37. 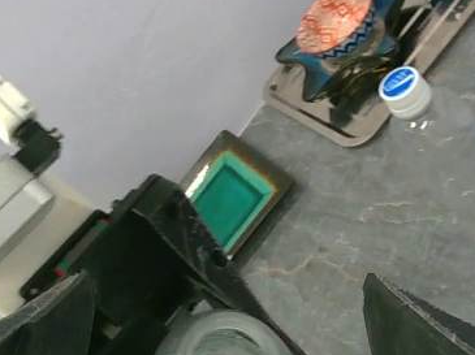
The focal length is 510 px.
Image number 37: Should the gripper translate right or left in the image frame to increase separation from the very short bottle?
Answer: Left.
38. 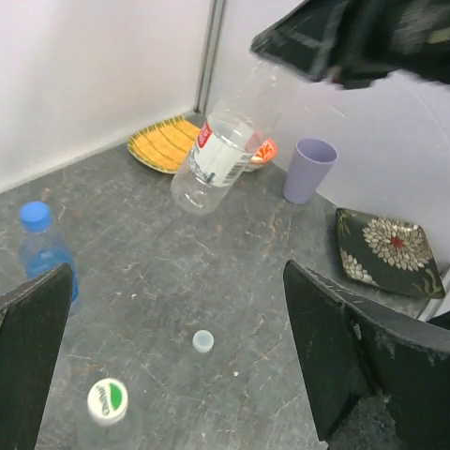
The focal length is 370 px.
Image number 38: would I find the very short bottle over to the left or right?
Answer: Left.
